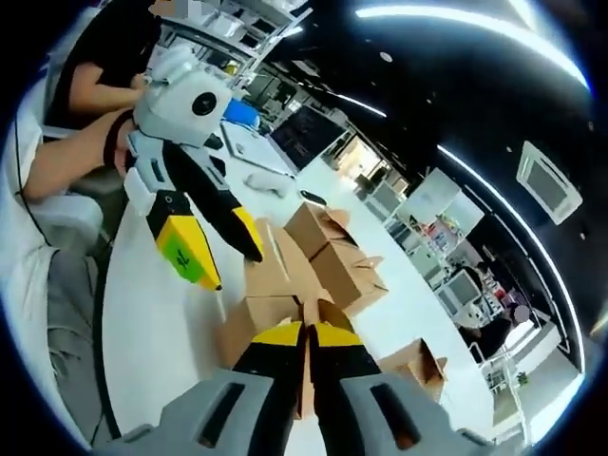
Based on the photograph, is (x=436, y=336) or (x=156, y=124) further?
(x=436, y=336)

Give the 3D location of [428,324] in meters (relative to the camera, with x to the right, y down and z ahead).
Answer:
(0.410, 0.322, 0.529)

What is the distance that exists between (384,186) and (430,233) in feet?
5.285

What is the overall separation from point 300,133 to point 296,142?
1.75 inches

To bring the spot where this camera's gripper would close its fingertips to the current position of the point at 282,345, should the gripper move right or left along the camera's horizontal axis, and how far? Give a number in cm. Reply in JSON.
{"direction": "left", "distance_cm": 2.3}

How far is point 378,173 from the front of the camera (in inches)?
204.28

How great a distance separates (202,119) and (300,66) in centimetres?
571.2

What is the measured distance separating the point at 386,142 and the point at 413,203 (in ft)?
6.118

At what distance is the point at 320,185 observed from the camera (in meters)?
0.861

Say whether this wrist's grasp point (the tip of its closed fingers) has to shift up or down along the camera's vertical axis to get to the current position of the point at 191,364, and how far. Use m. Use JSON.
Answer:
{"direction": "down", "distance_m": 0.066}

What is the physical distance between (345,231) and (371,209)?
2570mm

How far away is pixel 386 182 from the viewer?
8.739ft

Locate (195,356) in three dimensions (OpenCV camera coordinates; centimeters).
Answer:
(-10.3, 11.7, 13.5)

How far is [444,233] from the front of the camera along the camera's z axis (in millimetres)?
3173

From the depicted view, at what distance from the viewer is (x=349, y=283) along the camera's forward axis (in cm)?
25.7

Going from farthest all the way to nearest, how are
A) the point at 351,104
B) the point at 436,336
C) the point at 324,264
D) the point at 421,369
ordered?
the point at 351,104 > the point at 436,336 > the point at 324,264 > the point at 421,369

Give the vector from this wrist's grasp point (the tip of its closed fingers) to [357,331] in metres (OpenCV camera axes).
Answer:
(0.076, 0.121, 0.180)

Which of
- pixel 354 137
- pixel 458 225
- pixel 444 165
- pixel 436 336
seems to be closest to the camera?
pixel 436 336

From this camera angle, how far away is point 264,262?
0.171 meters

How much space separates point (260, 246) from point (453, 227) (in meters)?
4.057

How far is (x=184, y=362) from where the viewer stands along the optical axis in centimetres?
12.4

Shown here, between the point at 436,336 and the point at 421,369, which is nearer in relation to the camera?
the point at 421,369

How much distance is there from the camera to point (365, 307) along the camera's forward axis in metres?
0.314

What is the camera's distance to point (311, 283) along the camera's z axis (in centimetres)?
17.3

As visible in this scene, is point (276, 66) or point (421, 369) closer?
point (421, 369)

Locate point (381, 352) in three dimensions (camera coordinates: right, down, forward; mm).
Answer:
(134, 224, 294)

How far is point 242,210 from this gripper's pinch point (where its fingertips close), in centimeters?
10.6
